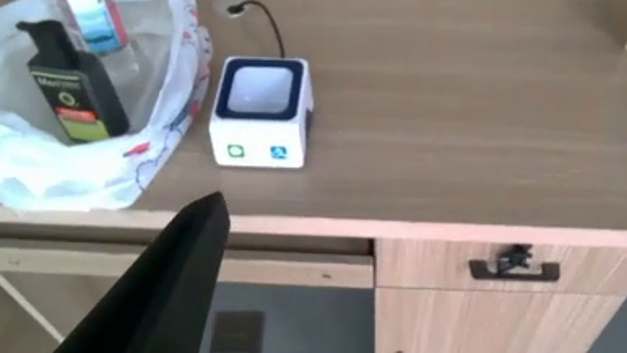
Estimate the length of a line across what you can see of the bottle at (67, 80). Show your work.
True size ≈ 6.9 cm
Edges: (44, 94), (99, 62)
Size in pixels = √((99 - 44)² + (94 - 62)²) = 64 px
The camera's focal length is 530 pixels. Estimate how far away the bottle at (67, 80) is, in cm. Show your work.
Distance from the camera = focal length · true size / size in pixels = 530 · 6.9 / 64 = 57.1 cm
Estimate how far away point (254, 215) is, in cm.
55.7
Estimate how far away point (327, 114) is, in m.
0.651
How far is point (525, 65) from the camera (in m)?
0.720
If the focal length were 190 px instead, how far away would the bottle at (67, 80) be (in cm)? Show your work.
Distance from the camera = focal length · true size / size in pixels = 190 · 6.9 / 64 = 20.5 cm
